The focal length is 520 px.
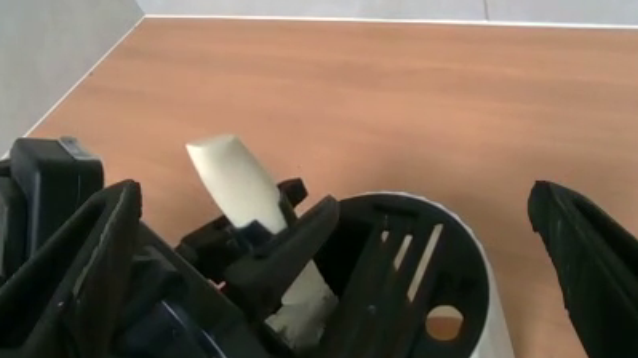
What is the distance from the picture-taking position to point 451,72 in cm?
63.3

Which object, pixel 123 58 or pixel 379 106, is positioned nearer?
pixel 379 106

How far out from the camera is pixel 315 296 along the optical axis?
29.5 cm

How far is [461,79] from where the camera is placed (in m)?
0.622

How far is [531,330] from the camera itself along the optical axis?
0.428m

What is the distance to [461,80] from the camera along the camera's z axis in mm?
621

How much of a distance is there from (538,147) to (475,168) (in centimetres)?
6.4

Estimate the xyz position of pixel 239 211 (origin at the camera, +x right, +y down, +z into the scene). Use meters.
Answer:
(-0.042, 0.018, 0.272)

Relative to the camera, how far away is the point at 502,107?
58.5 cm

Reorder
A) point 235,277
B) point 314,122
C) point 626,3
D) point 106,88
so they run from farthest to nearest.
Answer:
point 106,88
point 314,122
point 626,3
point 235,277

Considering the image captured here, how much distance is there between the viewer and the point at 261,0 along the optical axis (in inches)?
31.86

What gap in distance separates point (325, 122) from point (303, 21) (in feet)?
0.652

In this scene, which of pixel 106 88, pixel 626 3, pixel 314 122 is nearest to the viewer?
pixel 626 3

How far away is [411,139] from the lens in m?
0.614

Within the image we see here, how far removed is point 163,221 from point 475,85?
0.433 meters

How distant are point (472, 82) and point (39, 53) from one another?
750 millimetres

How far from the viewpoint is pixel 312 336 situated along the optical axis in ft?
0.962

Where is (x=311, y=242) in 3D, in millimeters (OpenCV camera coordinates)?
(-4, 34, 272)

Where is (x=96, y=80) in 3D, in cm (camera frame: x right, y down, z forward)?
(-42.4, -18.6, 98.6)

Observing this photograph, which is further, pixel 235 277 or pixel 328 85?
pixel 328 85

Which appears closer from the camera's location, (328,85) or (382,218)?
(382,218)

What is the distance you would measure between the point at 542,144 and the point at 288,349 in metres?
0.378

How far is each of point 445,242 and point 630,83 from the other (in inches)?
14.03
